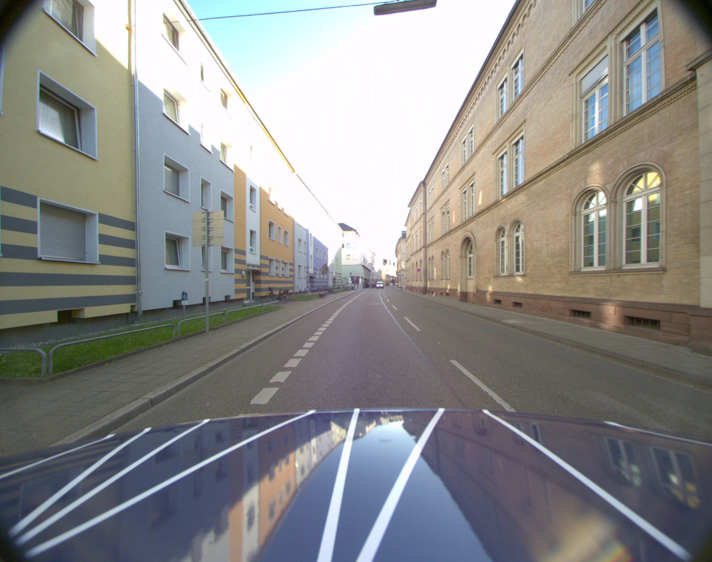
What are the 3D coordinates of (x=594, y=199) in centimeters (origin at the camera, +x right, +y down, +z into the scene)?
(778, -278, 820)

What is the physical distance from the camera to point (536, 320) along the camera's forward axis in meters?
10.2

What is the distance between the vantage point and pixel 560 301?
9249 mm

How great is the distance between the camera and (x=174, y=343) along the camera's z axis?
6305 millimetres

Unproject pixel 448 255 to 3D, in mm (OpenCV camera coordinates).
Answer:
(8437, -2632, 23181)

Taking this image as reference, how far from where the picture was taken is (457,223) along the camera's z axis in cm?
2020

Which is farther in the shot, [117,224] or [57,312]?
[117,224]

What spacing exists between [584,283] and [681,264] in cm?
259

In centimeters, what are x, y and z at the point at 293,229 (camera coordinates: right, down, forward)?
(-613, -521, 2403)

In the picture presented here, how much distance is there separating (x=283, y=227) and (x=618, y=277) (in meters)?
20.2

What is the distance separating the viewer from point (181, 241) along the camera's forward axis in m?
10.1

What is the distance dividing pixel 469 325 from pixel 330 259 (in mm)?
33260

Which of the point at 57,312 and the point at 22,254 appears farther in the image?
the point at 57,312

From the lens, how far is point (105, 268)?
6.94 m

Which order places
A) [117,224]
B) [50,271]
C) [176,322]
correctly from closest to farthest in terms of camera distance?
[50,271]
[117,224]
[176,322]

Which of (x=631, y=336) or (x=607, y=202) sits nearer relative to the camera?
(x=631, y=336)

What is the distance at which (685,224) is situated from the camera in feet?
18.3

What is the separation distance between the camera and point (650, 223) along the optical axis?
21.6 ft

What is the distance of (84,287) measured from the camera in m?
6.38

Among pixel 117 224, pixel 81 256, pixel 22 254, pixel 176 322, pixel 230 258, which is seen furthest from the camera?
pixel 230 258

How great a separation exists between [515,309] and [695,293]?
265 inches

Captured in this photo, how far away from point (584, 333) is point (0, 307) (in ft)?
46.5

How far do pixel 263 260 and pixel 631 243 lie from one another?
685 inches
